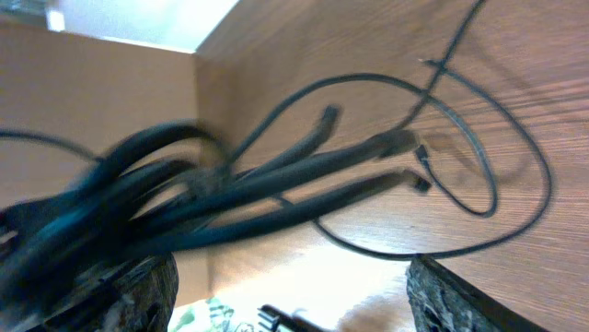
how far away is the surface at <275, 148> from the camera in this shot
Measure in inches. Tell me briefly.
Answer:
About 25.0 inches from the camera.
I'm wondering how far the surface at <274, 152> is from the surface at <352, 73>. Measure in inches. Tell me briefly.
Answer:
roughly 9.9 inches
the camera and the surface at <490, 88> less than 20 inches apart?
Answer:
yes
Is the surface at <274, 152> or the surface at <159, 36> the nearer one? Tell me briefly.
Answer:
The surface at <274, 152> is closest.
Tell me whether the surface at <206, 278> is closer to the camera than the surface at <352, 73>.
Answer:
no
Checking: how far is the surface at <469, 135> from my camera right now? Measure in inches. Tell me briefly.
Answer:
12.8 inches from the camera.
